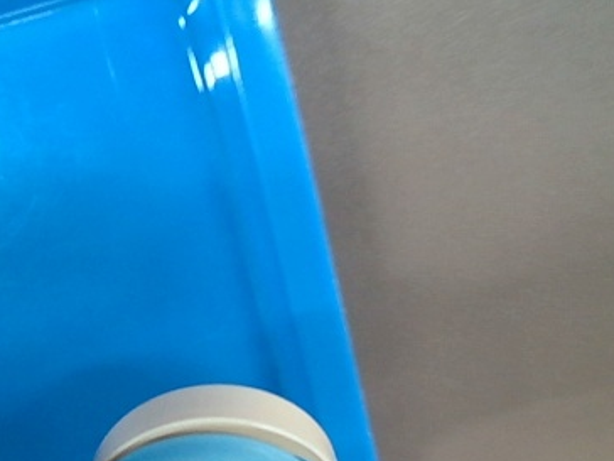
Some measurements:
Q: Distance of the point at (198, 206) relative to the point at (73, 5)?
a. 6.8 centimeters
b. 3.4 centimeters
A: a. 6.8 centimeters
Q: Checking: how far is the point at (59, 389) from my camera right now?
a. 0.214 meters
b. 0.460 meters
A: a. 0.214 meters
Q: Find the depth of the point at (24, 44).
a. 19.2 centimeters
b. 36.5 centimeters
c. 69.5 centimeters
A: a. 19.2 centimeters
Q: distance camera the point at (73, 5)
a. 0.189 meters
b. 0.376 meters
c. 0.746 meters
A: a. 0.189 meters
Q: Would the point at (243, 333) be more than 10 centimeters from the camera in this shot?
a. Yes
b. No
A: a. Yes
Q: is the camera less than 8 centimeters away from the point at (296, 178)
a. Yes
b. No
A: b. No
